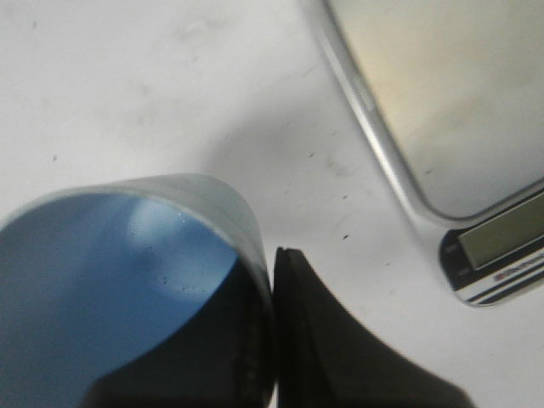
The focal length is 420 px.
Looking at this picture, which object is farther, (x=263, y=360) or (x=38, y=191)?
(x=38, y=191)

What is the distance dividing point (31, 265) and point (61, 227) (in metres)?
0.019

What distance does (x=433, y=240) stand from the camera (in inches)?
8.44

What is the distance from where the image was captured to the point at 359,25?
0.603 ft

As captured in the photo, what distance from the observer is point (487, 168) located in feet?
0.631

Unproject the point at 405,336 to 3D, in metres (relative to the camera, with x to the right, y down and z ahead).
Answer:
(0.077, 0.087, 0.243)

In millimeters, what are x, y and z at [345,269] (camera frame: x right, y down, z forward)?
(42, 48, 239)

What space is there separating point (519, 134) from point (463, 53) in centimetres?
4.5

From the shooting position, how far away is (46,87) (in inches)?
9.12

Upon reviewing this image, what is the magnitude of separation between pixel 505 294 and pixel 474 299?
16 mm

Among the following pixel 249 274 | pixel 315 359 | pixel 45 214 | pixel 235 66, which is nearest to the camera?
pixel 315 359

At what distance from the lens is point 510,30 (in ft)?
0.587

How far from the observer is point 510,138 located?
18.9 centimetres

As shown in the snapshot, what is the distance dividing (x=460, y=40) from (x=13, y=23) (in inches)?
8.97

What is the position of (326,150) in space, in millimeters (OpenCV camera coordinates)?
(30, -19, 230)

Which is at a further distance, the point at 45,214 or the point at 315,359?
the point at 45,214

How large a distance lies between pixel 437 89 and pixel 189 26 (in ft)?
0.427

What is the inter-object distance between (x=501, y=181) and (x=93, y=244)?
180 millimetres

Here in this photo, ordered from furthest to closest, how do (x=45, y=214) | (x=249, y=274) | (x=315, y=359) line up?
(x=45, y=214) > (x=249, y=274) > (x=315, y=359)

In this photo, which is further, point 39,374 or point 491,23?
point 491,23

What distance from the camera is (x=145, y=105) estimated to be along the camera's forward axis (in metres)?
0.231

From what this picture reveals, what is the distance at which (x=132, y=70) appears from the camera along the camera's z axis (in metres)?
0.228

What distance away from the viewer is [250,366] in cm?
6.8
